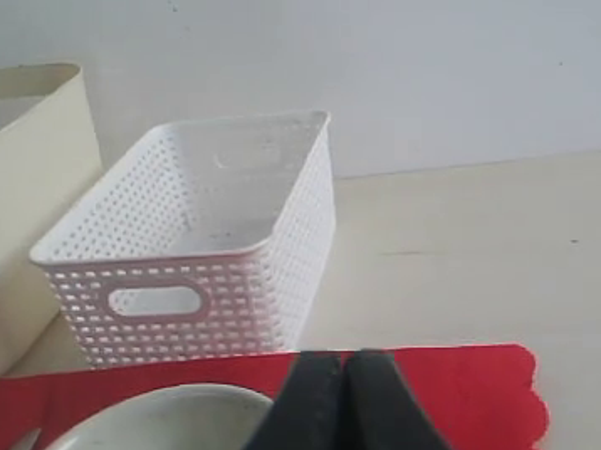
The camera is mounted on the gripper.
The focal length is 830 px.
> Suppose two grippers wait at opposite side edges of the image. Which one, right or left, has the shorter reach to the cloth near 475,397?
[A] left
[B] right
[B]
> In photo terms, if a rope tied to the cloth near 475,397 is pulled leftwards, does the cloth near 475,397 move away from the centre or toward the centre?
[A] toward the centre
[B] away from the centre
[A]
